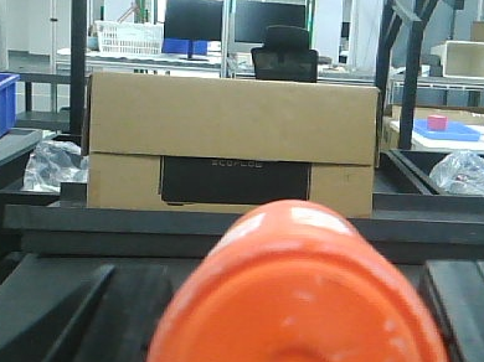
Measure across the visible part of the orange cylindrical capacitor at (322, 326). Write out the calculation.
Actual size ≈ 3.8 cm
Endpoints: (156, 326), (436, 326)
Size in pixels = 436 - 156 = 280 px
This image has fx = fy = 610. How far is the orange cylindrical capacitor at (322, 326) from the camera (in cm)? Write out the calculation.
Distance = focal length * actual size / size in pixels = 610 * 3.8 / 280 = 8.3 cm
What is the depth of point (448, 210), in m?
1.257
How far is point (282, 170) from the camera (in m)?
0.994
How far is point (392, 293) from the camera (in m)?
0.084
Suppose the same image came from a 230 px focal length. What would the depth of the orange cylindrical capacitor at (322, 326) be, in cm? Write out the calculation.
Distance = focal length * actual size / size in pixels = 230 * 3.8 / 280 = 3.1 cm
